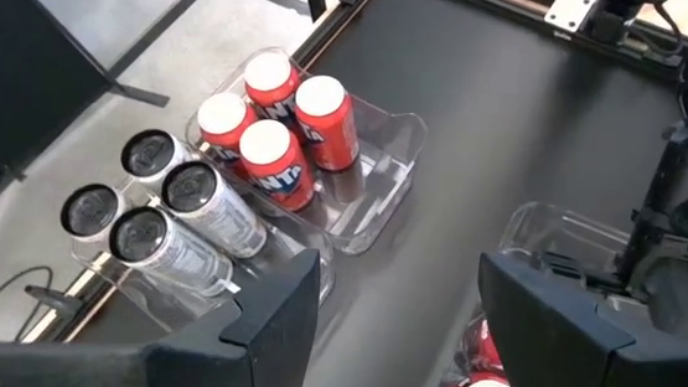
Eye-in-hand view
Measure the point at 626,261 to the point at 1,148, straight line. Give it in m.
~2.03 m
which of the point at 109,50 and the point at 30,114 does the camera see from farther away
the point at 109,50
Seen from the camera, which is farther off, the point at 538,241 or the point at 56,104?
the point at 56,104
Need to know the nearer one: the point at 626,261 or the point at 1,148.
the point at 626,261
